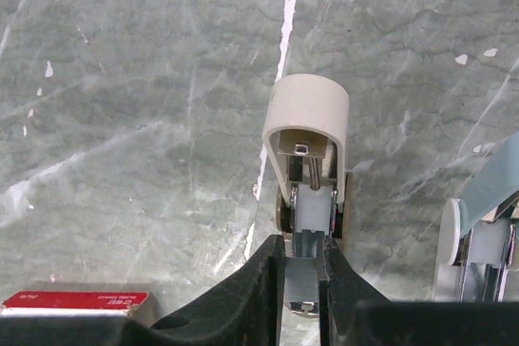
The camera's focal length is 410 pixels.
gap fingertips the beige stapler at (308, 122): 0.061m
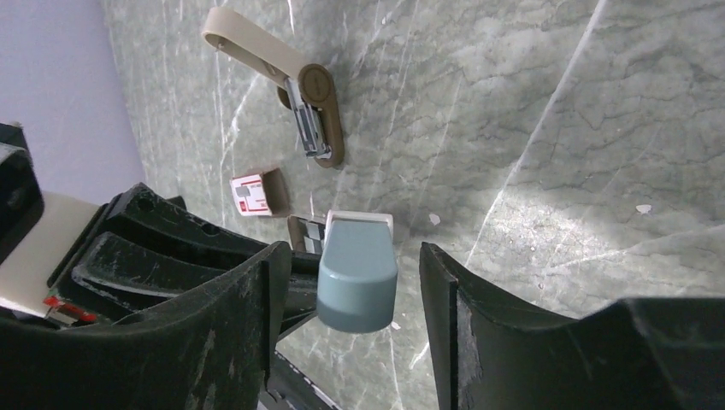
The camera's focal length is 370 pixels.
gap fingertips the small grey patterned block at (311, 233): 0.140m
